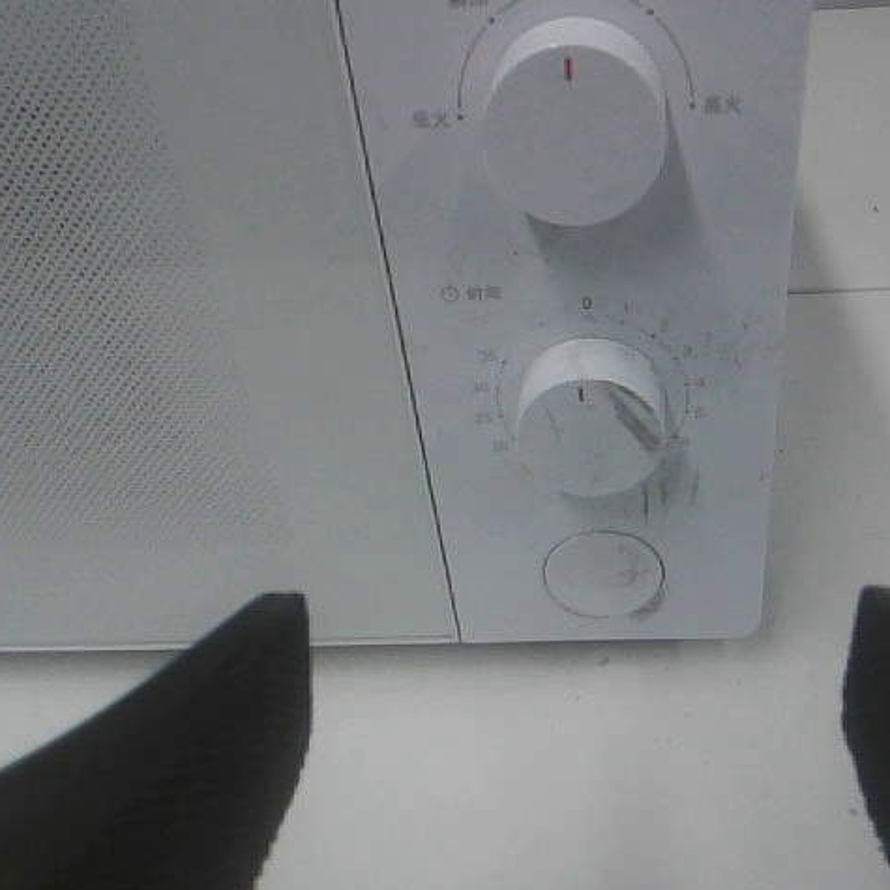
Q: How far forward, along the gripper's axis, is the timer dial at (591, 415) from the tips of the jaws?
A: About 10.5 cm along the axis.
